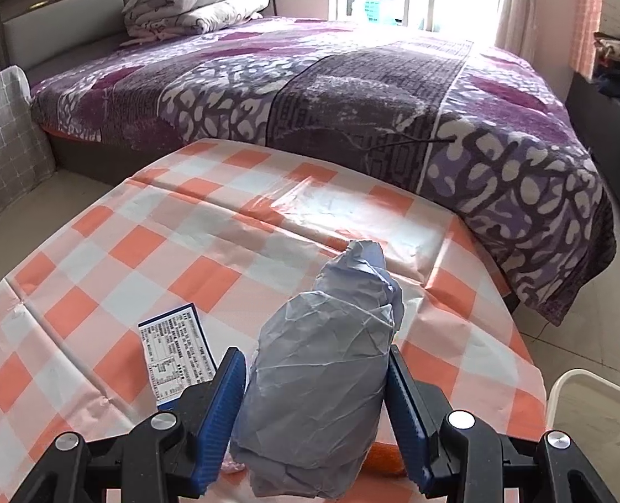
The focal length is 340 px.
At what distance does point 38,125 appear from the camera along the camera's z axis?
0.932m

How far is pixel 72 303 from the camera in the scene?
305 mm

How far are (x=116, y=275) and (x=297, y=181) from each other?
0.258m

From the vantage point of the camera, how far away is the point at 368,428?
92 mm

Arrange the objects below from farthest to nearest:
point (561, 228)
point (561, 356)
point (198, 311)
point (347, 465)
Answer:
point (561, 356), point (561, 228), point (198, 311), point (347, 465)

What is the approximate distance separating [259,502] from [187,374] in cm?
11.2

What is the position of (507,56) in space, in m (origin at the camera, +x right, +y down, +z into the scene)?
(0.848, -0.866, 1.117)

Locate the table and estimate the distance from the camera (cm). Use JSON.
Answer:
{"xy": [99, 260], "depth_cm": 35.1}

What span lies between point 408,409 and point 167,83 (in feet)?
2.527

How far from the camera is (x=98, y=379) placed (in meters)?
0.247

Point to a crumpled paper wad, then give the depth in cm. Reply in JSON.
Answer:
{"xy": [320, 393], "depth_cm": 9.1}

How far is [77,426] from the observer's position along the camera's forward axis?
0.212 meters

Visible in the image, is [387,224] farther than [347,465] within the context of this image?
Yes

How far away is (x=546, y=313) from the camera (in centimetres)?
43.3

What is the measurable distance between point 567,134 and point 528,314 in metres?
0.377

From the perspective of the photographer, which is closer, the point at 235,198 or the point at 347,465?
the point at 347,465

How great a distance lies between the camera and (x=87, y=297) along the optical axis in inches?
12.29

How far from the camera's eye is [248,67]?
62.7cm

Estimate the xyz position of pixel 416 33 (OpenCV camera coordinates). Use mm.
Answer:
(486, -1016, 1283)
